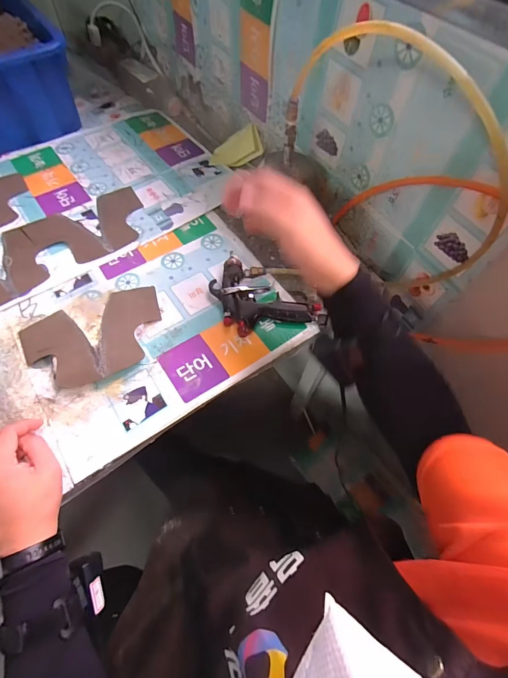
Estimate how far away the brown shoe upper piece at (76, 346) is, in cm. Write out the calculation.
Edges: (26, 363), (161, 318)
Actual span ≈ 19.9 cm
Span in pixels = √((161 − 26)² + (363 − 318)²) = 142 px
Focal length ≈ 330 px
Depth = focal length × actual span ÷ span in pixels = 330 × 19.9 ÷ 142 = 46.2 cm
